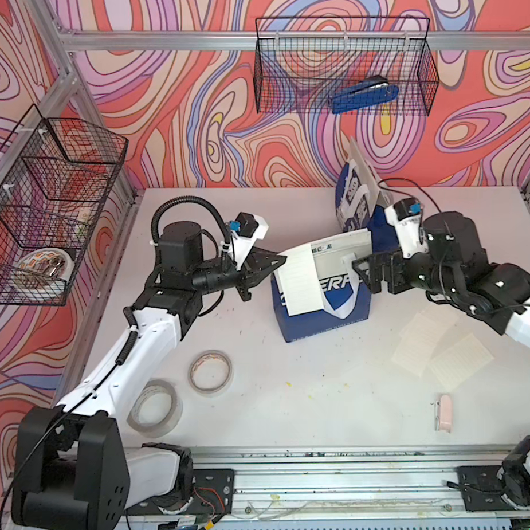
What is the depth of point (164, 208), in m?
0.587
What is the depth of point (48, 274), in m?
0.723
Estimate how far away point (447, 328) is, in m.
0.952
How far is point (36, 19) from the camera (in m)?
0.847
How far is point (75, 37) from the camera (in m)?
0.889
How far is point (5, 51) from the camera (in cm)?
76.9
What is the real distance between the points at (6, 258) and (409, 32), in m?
0.898
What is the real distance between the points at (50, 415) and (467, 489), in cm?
68.6
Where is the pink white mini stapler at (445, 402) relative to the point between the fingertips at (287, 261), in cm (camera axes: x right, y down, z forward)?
30.6, 27.9, 5.1
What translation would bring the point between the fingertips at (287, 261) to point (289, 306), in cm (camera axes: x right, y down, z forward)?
0.1, 9.0, 4.1
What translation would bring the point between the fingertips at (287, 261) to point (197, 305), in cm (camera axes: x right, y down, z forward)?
-13.1, 5.9, -12.6
